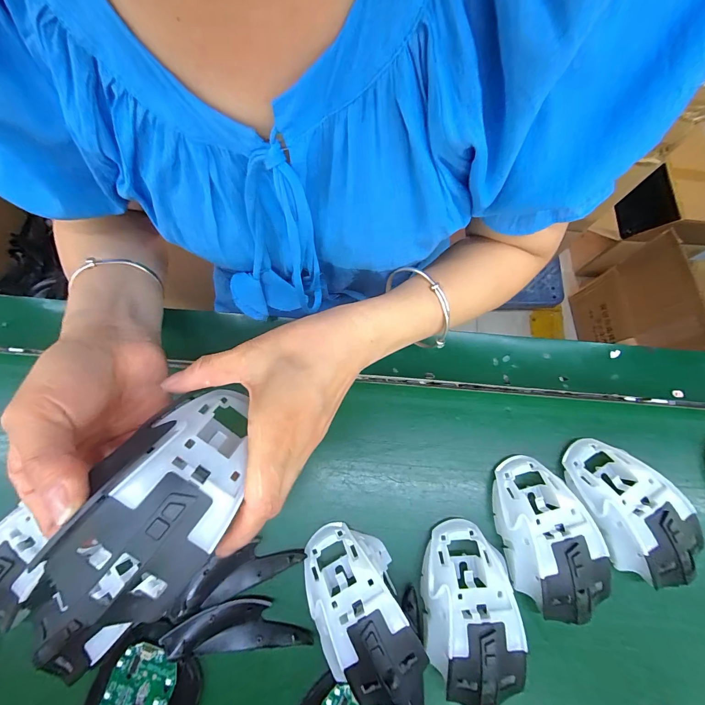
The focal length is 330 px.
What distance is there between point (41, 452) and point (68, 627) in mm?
161

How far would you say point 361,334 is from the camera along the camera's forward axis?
0.665 feet

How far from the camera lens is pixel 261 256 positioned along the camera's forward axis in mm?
238

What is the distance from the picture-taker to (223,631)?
243 millimetres

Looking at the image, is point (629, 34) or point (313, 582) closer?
point (629, 34)

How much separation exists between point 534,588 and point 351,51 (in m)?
0.350

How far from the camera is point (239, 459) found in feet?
0.575

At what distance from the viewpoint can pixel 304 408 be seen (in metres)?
0.177

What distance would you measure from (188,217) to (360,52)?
0.139 meters

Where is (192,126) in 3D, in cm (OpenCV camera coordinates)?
(-8.3, -11.8, 17.0)

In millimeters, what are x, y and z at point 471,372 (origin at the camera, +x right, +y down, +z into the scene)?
(110, 18, 301)

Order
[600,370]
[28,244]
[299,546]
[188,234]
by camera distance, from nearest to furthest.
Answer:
1. [188,234]
2. [299,546]
3. [600,370]
4. [28,244]

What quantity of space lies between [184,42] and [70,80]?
6.3 centimetres

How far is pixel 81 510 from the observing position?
0.141 meters

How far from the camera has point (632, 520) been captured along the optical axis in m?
0.243

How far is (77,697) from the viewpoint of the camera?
0.773ft

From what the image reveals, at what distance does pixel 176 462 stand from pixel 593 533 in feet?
0.933

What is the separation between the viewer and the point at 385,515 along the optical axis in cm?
27.0

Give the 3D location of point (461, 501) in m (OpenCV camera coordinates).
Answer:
(0.092, 0.126, 0.277)

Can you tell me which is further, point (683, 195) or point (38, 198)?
point (683, 195)

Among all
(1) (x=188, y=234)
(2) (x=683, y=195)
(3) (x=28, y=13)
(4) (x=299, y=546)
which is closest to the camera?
(3) (x=28, y=13)

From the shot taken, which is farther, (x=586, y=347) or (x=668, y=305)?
(x=668, y=305)

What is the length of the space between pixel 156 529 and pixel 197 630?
0.507 feet
